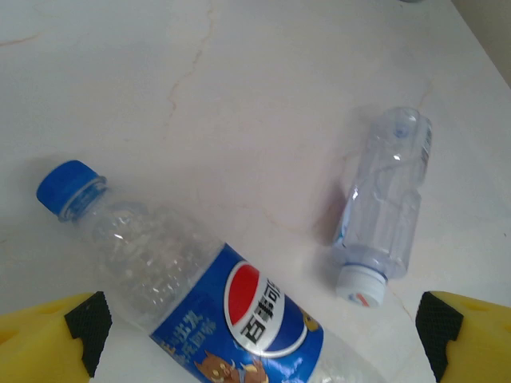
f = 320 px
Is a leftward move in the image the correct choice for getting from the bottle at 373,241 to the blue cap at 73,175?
yes
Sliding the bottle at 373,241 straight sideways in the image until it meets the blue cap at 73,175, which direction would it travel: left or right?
left
